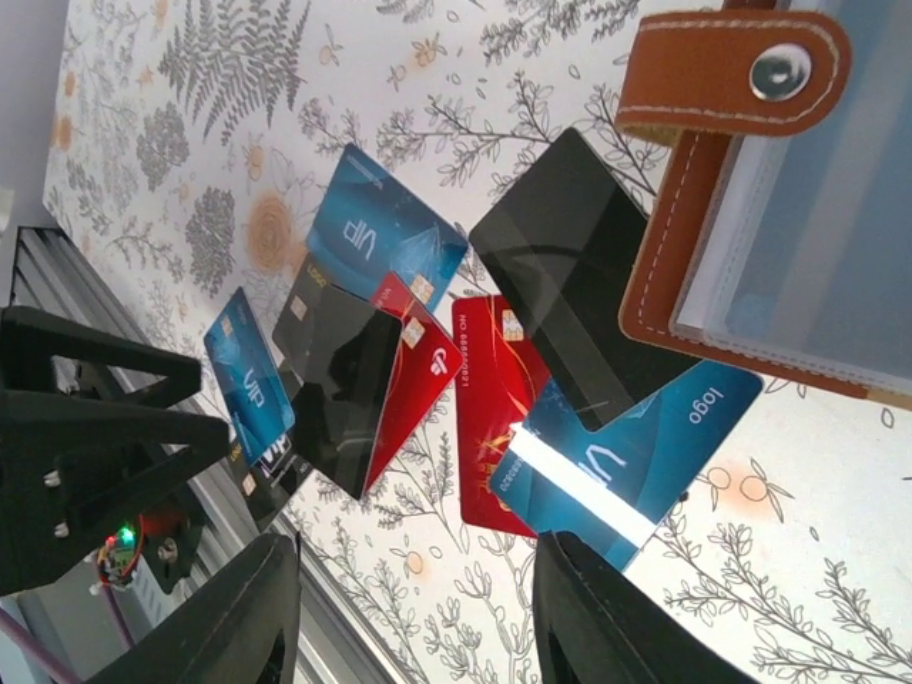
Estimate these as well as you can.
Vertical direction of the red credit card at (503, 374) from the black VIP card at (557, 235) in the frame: down
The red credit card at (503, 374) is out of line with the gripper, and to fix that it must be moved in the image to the left.
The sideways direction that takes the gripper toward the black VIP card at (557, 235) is right.
